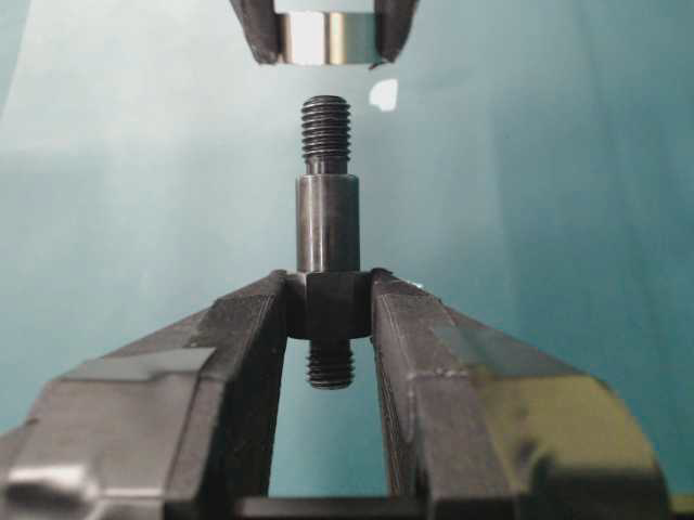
In the comparison between the chip at pixel (382, 96) and the dark shaft at pixel (328, 222), the closer to the camera is the dark shaft.
From the lens, the surface at (645, 402) is about 0.239 m away.
From the viewpoint of this photo, the surface at (228, 320) is 0.110 m away.
In camera coordinates, the surface at (232, 63) has a depth of 0.306 m.
The estimated depth of the surface at (688, 373) from the camera is 0.241 m.
The distance from the camera to the surface at (248, 245) comes out to 0.274 m.
